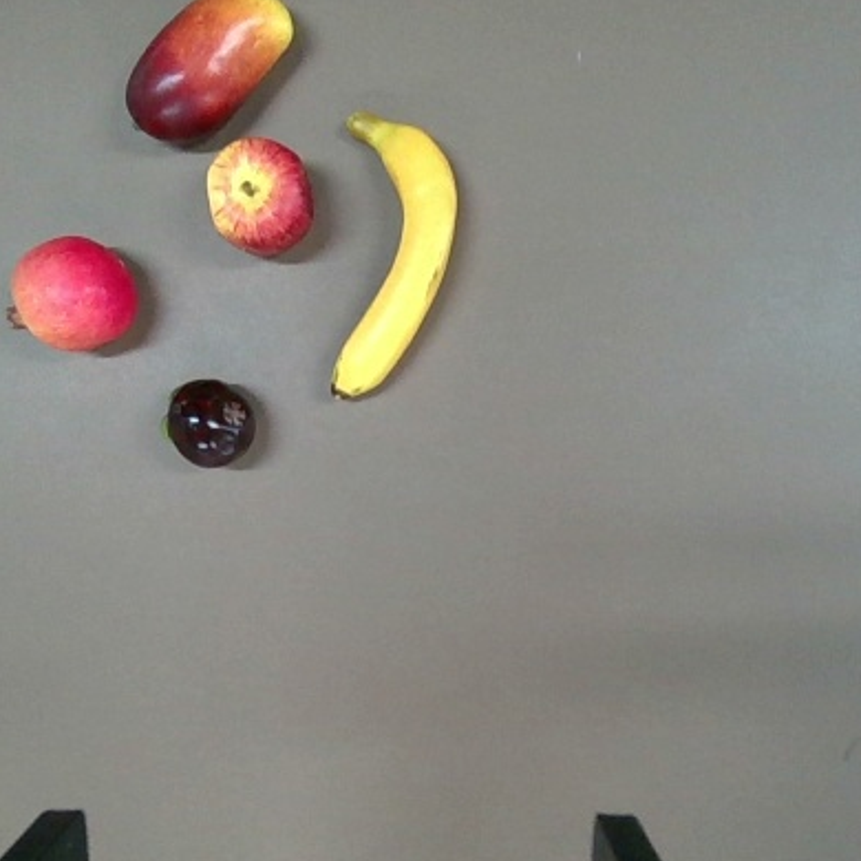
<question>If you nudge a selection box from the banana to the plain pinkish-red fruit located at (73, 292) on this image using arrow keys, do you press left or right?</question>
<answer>left</answer>
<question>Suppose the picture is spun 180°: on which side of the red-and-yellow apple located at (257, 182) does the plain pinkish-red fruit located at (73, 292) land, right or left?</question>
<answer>right</answer>
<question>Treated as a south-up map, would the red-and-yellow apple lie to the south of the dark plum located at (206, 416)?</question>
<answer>yes</answer>
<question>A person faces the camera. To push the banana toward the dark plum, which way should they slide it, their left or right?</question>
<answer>right</answer>
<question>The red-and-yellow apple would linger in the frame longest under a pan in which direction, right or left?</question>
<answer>left</answer>
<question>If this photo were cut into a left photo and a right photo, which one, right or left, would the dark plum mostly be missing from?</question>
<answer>right</answer>
